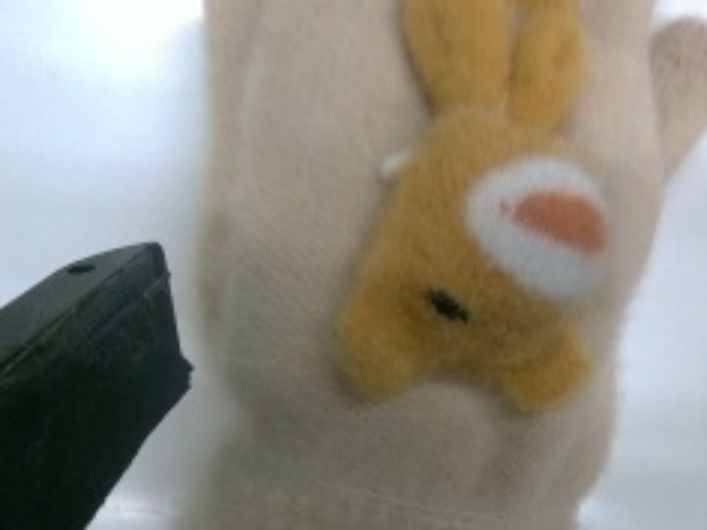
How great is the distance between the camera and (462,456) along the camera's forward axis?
0.317ft

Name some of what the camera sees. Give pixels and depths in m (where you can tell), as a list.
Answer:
- plush orange animal (480, 262)
- cream glove (316, 366): 0.099 m

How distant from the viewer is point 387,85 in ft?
0.331

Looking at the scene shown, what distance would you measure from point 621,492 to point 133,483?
111 mm

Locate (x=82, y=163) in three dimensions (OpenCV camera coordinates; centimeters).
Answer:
(-5.2, -2.0, 13.8)

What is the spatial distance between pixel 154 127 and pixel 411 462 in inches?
3.41

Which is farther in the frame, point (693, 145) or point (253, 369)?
point (693, 145)

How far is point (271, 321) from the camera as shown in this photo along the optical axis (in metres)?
0.102

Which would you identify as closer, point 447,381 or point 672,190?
point 447,381

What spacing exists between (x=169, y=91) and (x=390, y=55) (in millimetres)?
58

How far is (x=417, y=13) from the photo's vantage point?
0.099 meters

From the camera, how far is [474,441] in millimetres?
96

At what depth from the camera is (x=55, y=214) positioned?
0.137 m

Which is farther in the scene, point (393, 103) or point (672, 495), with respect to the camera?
point (672, 495)

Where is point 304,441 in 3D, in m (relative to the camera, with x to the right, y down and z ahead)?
(-0.007, 0.027, 0.100)

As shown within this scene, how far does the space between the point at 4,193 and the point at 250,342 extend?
66 mm

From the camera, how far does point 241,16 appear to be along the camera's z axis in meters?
0.130

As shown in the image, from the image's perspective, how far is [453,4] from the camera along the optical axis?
3.88 inches
